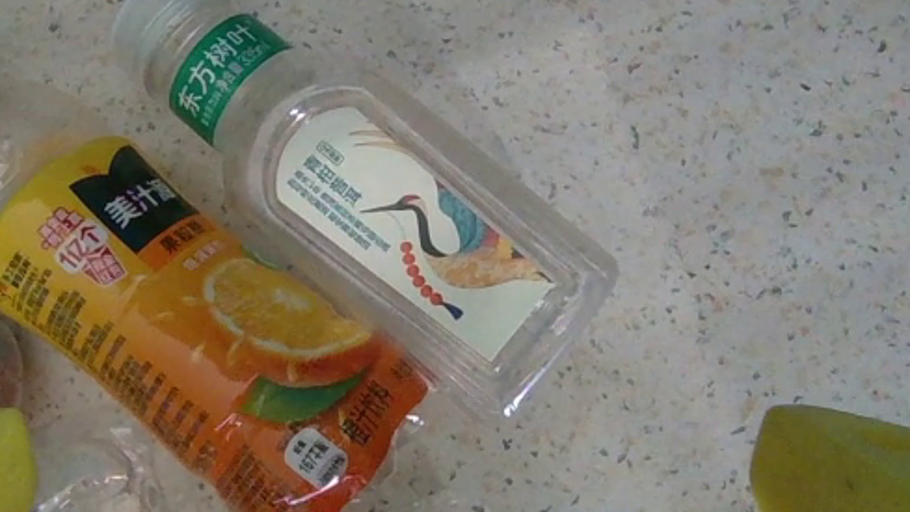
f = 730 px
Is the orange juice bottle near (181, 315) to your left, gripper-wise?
yes

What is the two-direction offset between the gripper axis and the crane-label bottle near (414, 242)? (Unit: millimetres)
The alignment correction needed for the crane-label bottle near (414, 242) in the tool frame is 7 millimetres right and 27 millimetres down.

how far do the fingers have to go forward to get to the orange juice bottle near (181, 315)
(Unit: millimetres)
Around 87 millimetres forward.

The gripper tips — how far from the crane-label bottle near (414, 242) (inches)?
Estimated at 3.8 inches.

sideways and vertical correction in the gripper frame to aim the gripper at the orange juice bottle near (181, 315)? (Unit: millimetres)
It's 54 millimetres left and 46 millimetres down in the gripper's frame.

